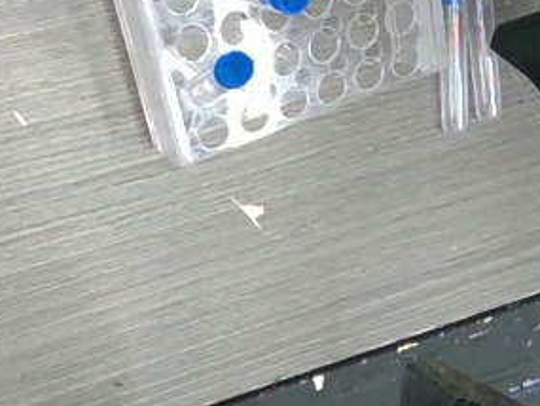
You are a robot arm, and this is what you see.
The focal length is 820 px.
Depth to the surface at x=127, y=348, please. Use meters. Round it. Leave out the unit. 0.39
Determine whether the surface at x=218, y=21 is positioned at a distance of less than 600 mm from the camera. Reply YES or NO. YES
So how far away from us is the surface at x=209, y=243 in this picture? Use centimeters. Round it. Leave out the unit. 39
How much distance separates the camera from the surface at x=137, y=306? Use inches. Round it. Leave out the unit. 15
